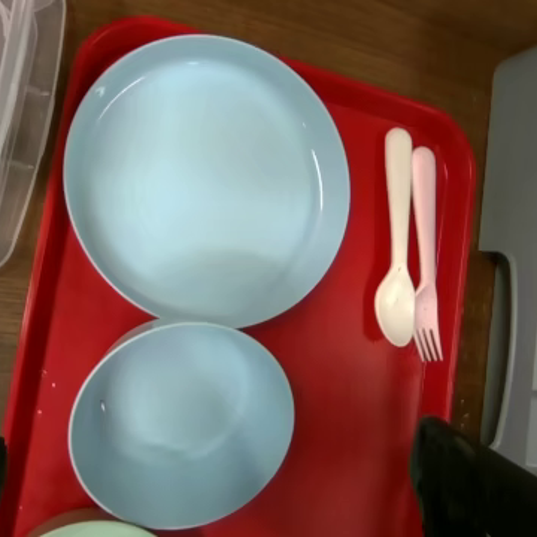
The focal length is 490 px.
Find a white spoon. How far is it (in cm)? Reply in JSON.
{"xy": [394, 305], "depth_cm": 34.4}
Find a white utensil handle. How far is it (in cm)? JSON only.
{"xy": [397, 136], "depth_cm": 35.3}
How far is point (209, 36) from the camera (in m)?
0.301
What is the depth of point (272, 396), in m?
0.280
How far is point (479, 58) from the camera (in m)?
0.392
